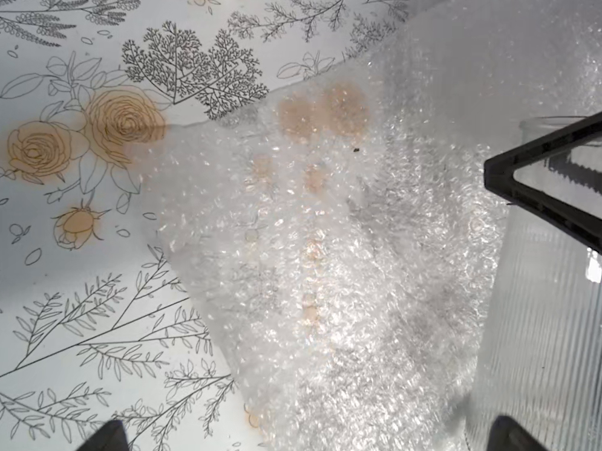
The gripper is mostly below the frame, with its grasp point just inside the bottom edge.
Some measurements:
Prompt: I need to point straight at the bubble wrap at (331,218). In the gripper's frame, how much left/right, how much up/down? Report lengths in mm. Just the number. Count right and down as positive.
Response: 19, 40

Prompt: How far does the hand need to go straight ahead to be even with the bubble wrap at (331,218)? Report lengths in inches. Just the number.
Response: 6.8

